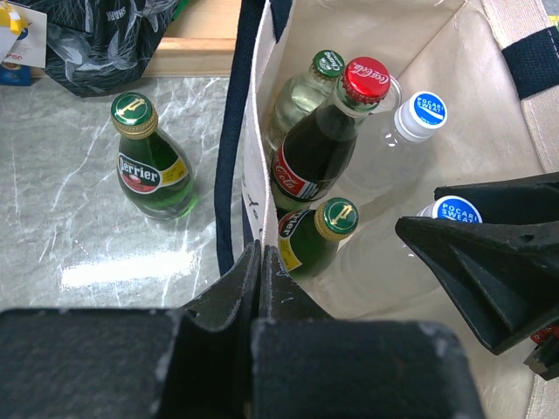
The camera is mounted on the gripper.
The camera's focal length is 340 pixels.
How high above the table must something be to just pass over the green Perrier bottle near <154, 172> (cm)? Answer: Its top is 18.8 cm up.
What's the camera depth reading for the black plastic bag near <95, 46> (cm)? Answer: About 35.7 cm from the camera.
